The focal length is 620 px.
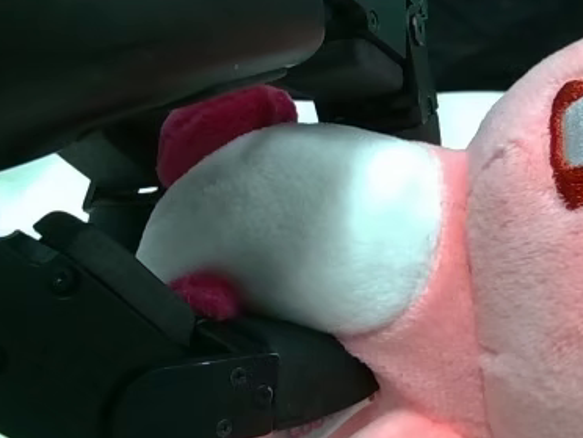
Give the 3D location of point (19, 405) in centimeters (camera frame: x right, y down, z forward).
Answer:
(-3.4, 2.3, 8.0)

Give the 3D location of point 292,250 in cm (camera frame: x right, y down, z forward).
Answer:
(0.0, 0.5, 10.6)

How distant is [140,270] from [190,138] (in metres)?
0.042

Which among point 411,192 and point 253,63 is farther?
point 411,192

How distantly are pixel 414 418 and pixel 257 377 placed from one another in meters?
0.028

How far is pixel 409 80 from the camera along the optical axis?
0.137m

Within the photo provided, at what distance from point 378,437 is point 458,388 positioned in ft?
0.051

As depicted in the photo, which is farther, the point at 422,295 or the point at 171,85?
the point at 422,295

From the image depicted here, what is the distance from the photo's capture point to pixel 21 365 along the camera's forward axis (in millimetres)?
80

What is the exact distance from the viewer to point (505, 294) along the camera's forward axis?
9.3 cm

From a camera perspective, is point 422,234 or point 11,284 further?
point 422,234

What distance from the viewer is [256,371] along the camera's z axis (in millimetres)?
97

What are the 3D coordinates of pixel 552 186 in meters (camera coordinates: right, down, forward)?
(0.038, -0.005, 0.089)

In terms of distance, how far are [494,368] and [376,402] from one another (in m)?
0.024

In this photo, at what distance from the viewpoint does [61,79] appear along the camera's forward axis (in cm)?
6.4

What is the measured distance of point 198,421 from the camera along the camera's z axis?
3.61 inches

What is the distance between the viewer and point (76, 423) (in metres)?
0.084

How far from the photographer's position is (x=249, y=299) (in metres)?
0.110

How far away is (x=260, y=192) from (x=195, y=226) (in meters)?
0.015

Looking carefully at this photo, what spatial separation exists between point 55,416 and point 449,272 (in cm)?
6.1

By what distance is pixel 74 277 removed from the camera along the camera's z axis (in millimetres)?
84
